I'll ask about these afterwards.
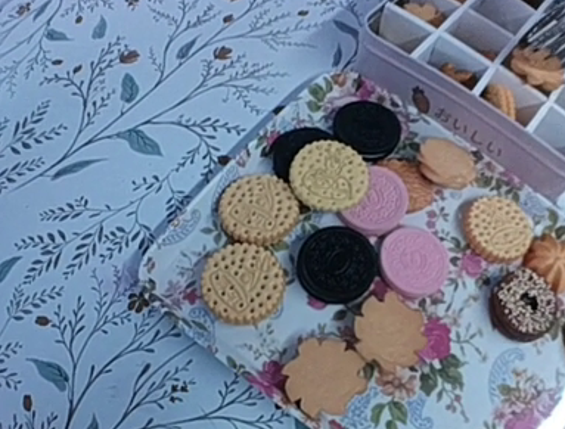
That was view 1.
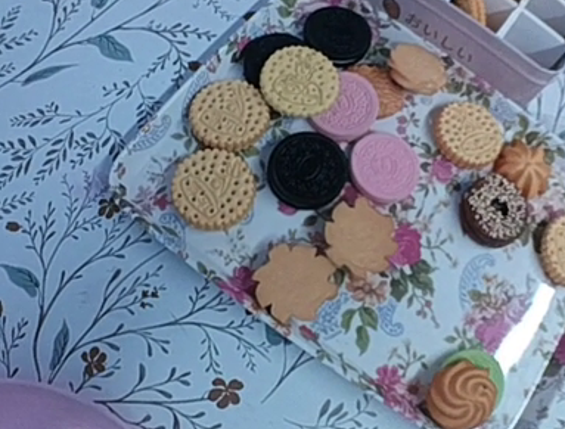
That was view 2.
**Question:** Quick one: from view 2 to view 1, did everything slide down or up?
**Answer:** down

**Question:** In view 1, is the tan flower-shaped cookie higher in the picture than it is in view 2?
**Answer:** no

